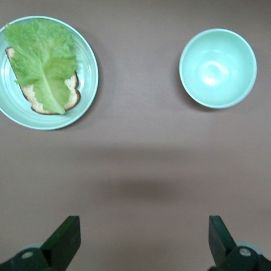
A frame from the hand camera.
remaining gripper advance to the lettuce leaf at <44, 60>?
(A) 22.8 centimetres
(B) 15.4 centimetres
(A) 22.8 centimetres

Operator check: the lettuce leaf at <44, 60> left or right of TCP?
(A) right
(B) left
(B) left

